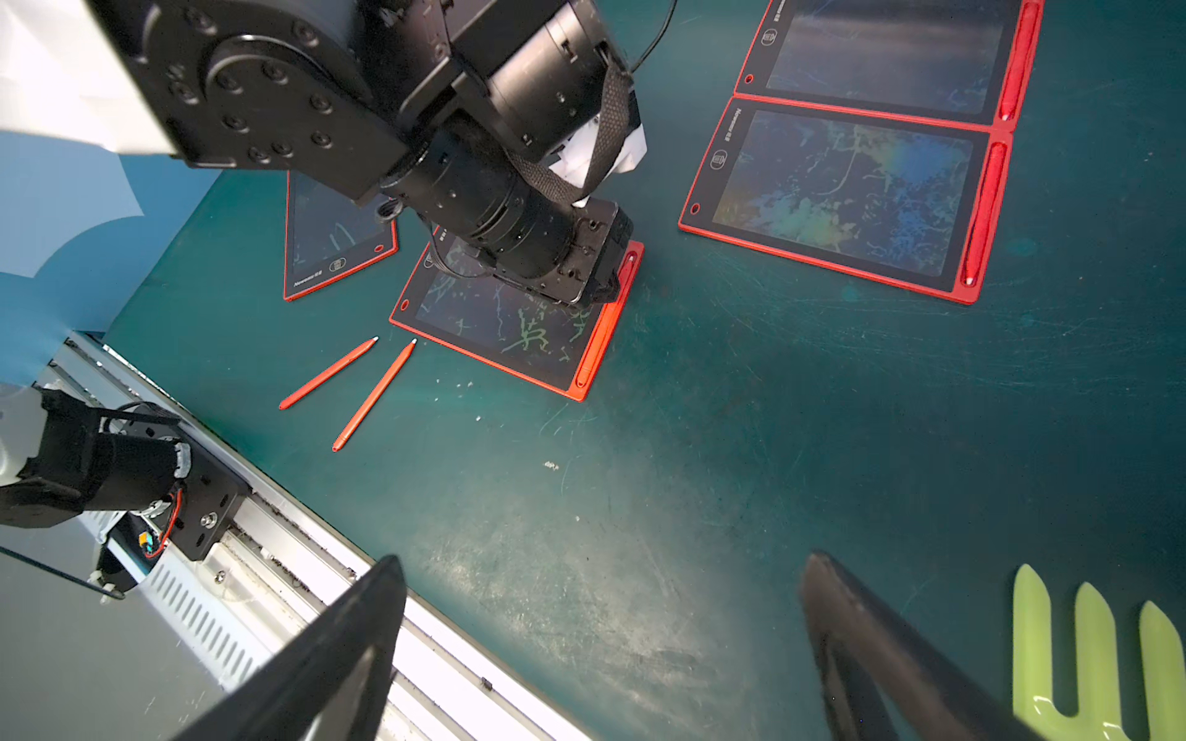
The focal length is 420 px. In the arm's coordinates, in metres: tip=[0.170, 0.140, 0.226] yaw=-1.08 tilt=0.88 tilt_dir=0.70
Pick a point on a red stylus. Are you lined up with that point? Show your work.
Red stylus: pixel (356, 353)
Where the gripper would land, going straight down: (676, 552)
Offset right in the image ≈ -0.305 m
Offset up in the image ≈ 0.163 m
Image right, in the arm's axes = (cos(yaw), sin(yaw)) = (cos(-1.08), sin(-1.08)) = (0.471, -0.882)
Image up, in the arm's axes = (-sin(yaw), cos(yaw)) = (0.882, 0.471)
Move = offset right × image right + offset up × image up = -0.305 × (0.471, -0.882) + 0.163 × (0.882, 0.471) = (0.000, 0.346) m
Goal = tip + move = (0.170, 0.140) + (0.000, 0.346) = (0.170, 0.486) m
Length of the move = √(0.000² + 0.346²) = 0.346 m
Lined up (within 0.02 m)? 0.346 ≥ 0.02, so no
